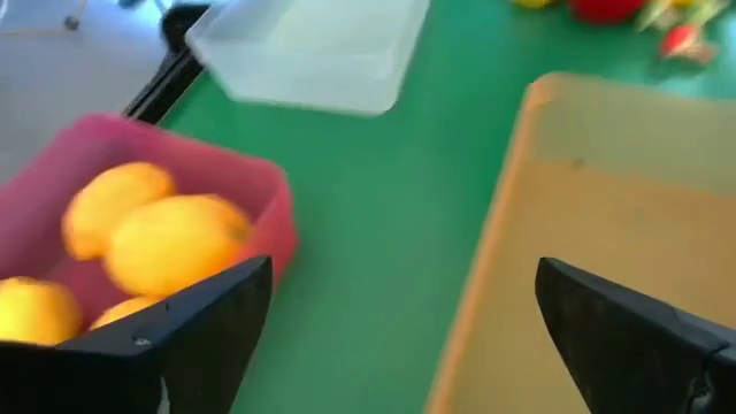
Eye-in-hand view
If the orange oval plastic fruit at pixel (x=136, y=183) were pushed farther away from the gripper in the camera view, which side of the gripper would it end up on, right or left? left
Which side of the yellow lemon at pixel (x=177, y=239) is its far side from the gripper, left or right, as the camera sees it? left
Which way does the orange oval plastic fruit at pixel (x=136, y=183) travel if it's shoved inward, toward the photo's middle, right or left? right
